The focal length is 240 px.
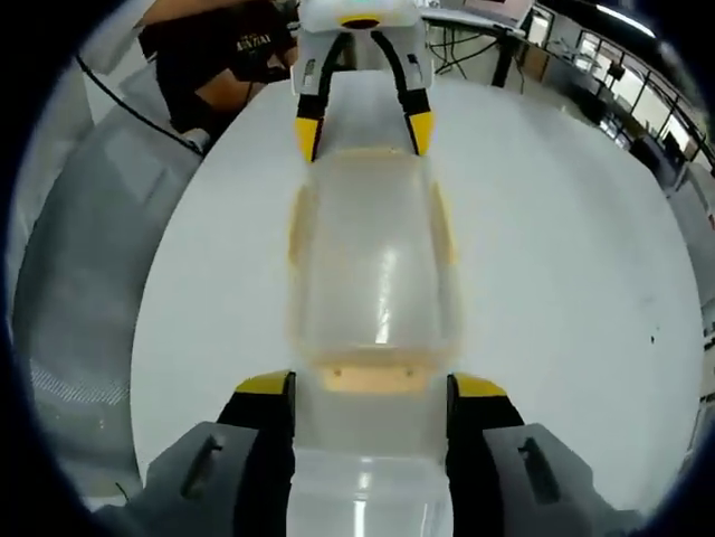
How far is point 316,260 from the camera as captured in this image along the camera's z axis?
0.551ft

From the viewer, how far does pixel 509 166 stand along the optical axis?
208 millimetres

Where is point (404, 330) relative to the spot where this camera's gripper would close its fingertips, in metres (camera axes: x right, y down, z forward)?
(0.013, -0.019, 0.018)

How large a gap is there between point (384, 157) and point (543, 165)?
207 millimetres

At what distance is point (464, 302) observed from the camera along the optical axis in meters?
0.15

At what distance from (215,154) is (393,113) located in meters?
0.24

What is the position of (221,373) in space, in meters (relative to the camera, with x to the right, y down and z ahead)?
(-0.104, 0.072, 0.136)

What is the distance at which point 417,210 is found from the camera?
0.18 metres

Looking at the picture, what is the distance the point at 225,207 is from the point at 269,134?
122 mm

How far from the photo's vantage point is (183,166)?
0.732 ft

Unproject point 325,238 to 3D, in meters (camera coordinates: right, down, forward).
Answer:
(-0.030, -0.026, 0.175)

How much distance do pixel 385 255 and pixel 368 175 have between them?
0.08 meters

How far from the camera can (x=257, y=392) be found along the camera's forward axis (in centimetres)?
8.7

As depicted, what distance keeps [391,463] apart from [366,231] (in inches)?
6.45

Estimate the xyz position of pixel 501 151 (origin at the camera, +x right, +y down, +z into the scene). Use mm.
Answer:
(159, -143, 219)

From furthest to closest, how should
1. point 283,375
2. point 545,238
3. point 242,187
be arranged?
point 242,187 → point 545,238 → point 283,375

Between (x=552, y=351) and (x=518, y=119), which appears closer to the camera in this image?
(x=552, y=351)

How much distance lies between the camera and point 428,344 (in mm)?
141

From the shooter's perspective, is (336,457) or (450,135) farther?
(450,135)

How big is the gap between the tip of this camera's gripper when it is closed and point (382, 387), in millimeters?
15

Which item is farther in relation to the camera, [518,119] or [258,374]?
[518,119]

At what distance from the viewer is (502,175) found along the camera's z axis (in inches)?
7.94

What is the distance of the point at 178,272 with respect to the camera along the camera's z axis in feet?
0.56

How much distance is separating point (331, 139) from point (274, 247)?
0.14 m

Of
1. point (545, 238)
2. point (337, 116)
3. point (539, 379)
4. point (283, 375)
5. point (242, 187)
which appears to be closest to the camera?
point (283, 375)

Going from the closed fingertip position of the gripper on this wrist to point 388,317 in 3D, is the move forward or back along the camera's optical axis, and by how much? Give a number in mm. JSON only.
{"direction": "forward", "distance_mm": 22}

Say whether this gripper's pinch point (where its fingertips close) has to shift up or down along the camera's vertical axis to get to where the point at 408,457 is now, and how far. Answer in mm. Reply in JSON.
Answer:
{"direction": "down", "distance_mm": 59}
